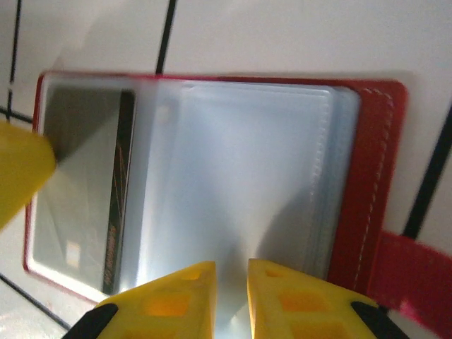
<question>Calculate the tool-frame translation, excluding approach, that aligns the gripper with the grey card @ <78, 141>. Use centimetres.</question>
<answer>6.8 centimetres to the left; 3.0 centimetres up</answer>
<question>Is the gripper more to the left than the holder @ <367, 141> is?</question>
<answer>Yep</answer>
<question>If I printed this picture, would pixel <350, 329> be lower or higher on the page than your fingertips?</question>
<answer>Lower</answer>
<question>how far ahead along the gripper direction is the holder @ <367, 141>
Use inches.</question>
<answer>0.3 inches</answer>
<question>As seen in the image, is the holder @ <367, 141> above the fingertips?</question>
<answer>Yep</answer>
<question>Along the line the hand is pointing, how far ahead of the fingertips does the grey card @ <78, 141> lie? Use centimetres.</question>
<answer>4.8 centimetres</answer>
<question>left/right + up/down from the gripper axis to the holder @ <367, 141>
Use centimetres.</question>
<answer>3.9 centimetres to the right; 4.4 centimetres up</answer>
